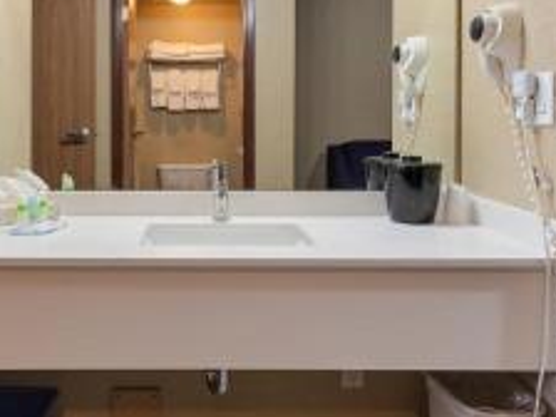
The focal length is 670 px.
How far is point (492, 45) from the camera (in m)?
1.61
